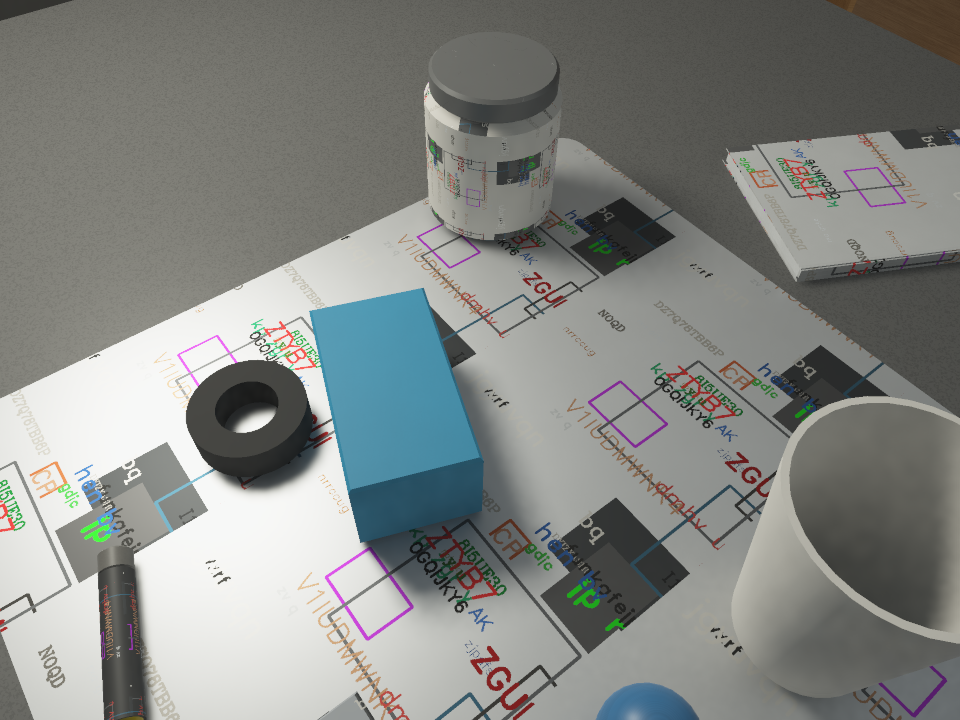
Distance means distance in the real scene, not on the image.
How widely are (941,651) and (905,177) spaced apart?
0.393 meters

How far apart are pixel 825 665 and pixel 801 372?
192mm

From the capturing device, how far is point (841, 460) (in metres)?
0.306

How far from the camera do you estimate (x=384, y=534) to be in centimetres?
36.3

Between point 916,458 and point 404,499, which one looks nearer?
point 916,458

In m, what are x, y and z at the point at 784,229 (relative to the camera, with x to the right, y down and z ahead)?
(0.197, -0.084, 0.492)

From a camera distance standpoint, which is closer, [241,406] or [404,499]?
[404,499]

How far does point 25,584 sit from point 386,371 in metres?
0.191

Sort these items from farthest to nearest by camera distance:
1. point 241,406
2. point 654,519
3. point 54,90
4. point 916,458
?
point 54,90 > point 241,406 > point 654,519 > point 916,458

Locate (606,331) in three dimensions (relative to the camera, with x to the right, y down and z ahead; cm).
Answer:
(7.5, -1.7, 45.0)

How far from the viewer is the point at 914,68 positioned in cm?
63.6

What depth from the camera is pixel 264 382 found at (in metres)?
0.399

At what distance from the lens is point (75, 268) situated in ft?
1.562

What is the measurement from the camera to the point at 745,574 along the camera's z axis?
1.040ft

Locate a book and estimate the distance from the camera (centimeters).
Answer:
(856, 200), 51.2 centimeters

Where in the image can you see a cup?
[870,536]

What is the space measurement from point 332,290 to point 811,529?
29.5 cm

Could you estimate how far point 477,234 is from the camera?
1.595ft

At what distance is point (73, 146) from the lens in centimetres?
55.3
